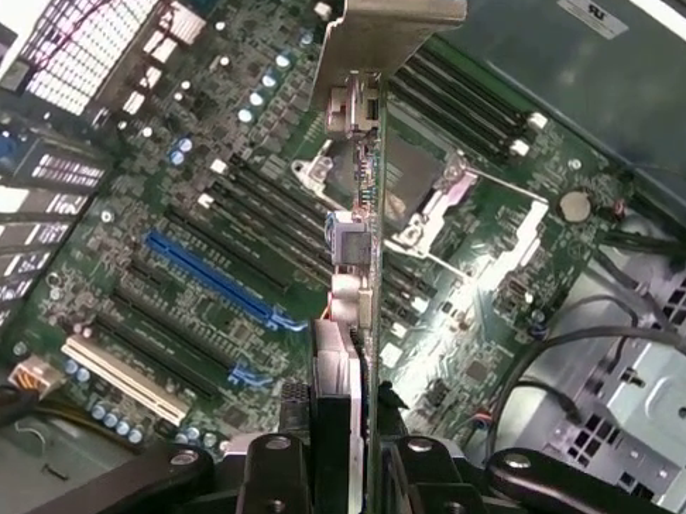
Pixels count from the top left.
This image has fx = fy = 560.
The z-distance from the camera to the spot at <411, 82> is 0.347 m.
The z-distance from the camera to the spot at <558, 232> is 0.363 m.
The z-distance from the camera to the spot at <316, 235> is 0.347 m.
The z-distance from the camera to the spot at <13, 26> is 0.188 m.
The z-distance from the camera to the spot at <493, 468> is 0.103 m.
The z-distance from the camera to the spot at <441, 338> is 0.359 m.
